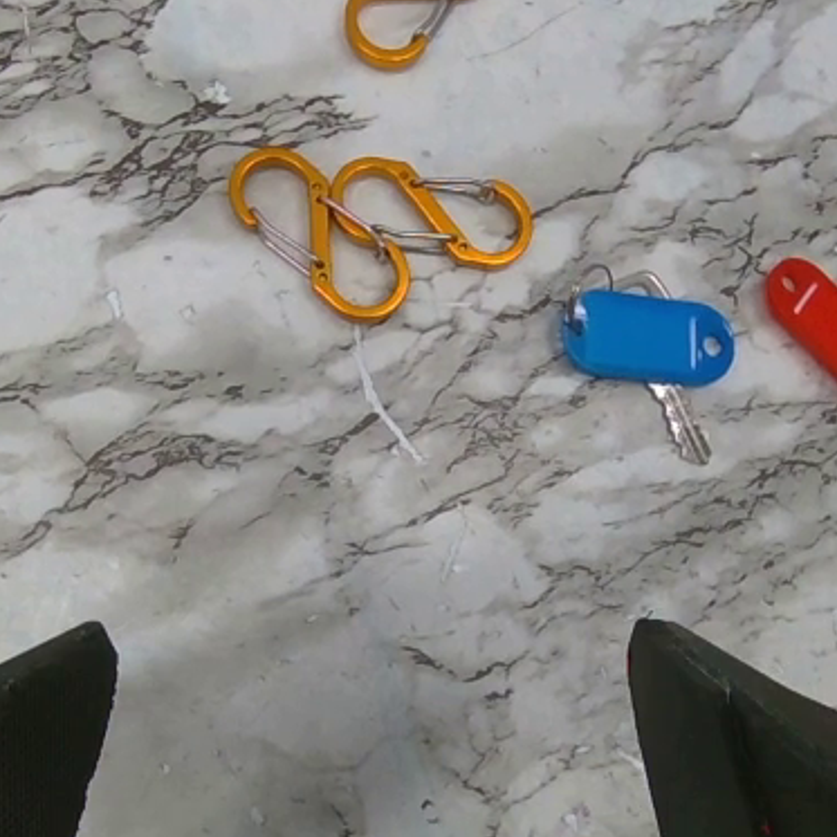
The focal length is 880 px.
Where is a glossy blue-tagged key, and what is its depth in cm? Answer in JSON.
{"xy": [622, 335], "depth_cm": 22.2}
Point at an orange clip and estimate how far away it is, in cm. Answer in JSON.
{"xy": [418, 189], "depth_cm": 21.8}
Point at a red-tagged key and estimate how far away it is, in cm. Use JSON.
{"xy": [813, 306], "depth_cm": 23.4}
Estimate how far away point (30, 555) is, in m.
0.198
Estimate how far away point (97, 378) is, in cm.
20.5
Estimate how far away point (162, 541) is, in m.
0.204
